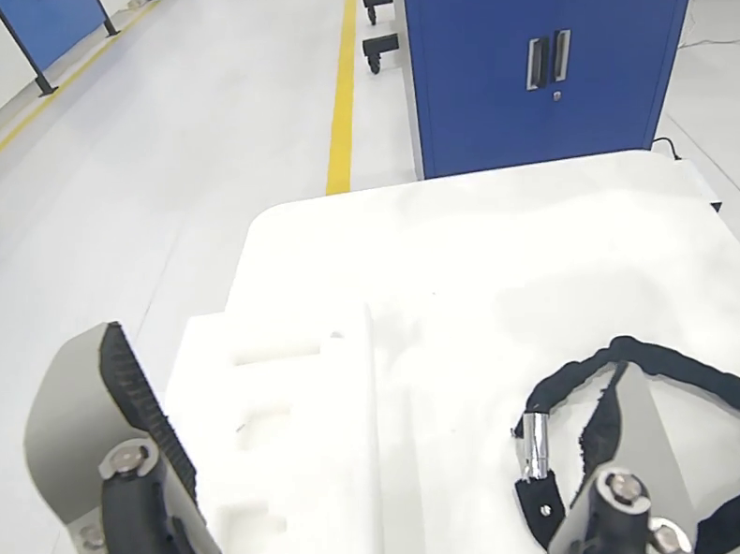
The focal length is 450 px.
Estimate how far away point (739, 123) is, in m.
1.648
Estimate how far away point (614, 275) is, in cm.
48.0
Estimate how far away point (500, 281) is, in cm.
50.6
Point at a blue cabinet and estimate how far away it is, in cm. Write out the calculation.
Pixel: (543, 25)
Edge pixels: (401, 41), (688, 0)
Size in pixels = sqrt((688 - 401)^2 + (41 - 0)^2) = 290 px
Physical size ≈ 63.7 cm
Distance from the camera = focal length * physical size / size in pixels = 450 * 63.7 / 290 = 98.8 cm
